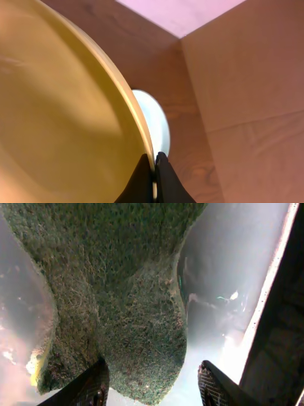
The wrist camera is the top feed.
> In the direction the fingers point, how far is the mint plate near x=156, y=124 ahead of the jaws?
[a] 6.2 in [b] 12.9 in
b
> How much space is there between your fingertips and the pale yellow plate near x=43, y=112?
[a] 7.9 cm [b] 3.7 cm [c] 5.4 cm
a
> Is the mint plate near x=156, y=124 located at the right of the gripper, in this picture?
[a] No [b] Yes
b
